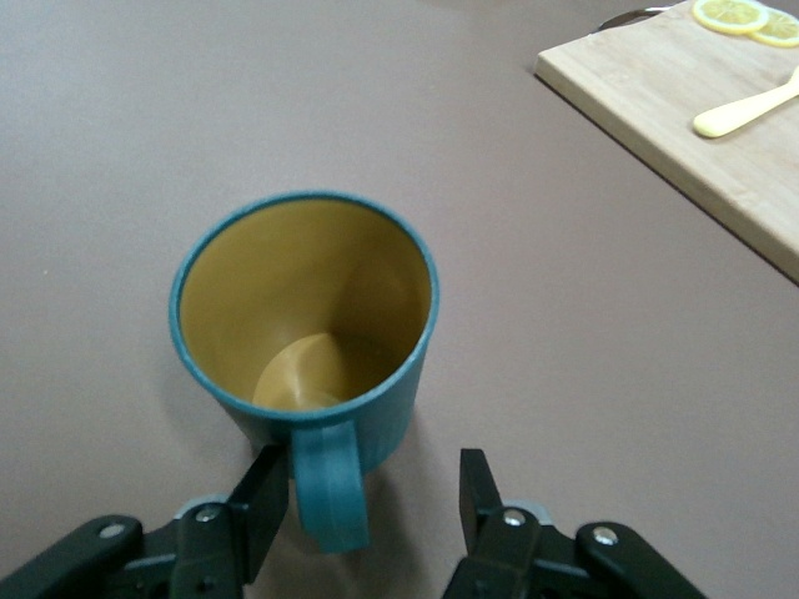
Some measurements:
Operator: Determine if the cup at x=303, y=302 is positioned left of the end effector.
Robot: Yes
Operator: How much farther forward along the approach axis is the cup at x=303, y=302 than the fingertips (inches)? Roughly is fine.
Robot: 2 in
